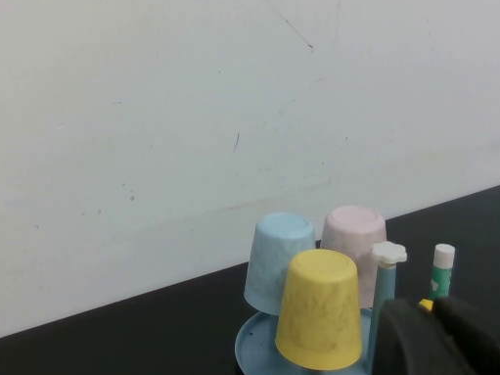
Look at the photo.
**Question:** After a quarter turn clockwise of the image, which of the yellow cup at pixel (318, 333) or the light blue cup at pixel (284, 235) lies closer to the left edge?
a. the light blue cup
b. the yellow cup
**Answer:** b

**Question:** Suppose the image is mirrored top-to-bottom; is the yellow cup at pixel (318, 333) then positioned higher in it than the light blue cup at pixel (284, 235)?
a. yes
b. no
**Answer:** a

